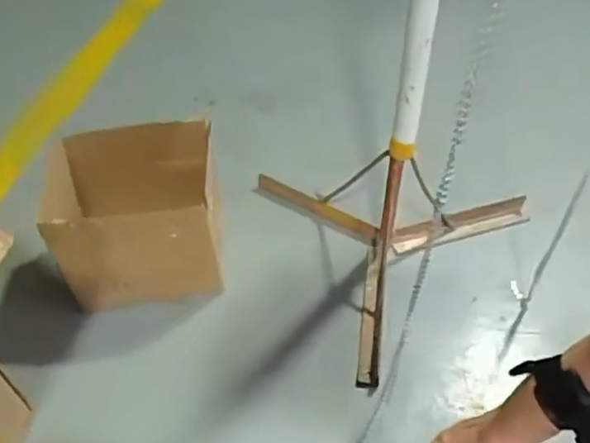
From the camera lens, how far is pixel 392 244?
1286mm

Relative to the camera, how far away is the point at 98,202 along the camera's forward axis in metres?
1.293

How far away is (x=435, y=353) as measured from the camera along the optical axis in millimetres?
1122

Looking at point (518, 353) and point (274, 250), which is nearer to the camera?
point (518, 353)

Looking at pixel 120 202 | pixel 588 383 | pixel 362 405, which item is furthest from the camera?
pixel 120 202

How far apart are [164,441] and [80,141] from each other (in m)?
0.573

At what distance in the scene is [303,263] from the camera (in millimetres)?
1352

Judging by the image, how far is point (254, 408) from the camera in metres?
1.057

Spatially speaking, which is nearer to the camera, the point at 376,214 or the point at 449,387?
the point at 449,387

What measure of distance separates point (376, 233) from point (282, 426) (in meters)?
0.434

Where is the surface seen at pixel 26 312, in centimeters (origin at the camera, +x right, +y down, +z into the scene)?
(-55.9, 18.8, 131.1)

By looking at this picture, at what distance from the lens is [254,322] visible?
1.304m

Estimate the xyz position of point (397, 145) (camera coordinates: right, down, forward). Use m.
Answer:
(0.176, -0.131, 1.090)

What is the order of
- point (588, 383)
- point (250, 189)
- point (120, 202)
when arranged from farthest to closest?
point (250, 189) → point (120, 202) → point (588, 383)

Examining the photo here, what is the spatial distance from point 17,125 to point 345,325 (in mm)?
918

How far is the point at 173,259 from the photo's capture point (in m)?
1.120

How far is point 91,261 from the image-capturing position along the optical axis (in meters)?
1.099

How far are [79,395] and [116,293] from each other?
0.206 metres

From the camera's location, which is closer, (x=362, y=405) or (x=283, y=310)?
(x=362, y=405)

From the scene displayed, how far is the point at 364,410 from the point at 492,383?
23.5 centimetres

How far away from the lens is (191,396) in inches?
41.97

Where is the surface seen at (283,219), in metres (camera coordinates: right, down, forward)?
(-0.024, -0.004, 1.363)

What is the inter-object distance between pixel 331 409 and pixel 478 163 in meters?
0.562
